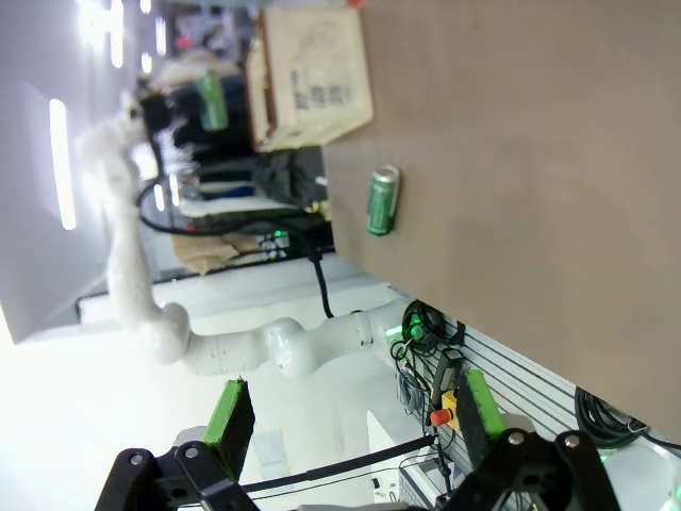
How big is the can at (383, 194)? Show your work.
Real span ≈ 13.5 cm
Edge pixels: (378, 236), (387, 165)
Span in pixels = √((387 - 378)² + (236 - 165)²) = 72 px
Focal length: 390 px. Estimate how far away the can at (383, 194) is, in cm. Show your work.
Distance = focal length · real span / span in pixels = 390 · 13.5 / 72 = 73.1 cm
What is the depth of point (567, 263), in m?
0.352
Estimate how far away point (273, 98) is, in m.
0.651
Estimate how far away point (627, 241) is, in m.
0.276
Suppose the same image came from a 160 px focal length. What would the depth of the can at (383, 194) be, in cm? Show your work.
Distance = focal length · real span / span in pixels = 160 · 13.5 / 72 = 30.0 cm
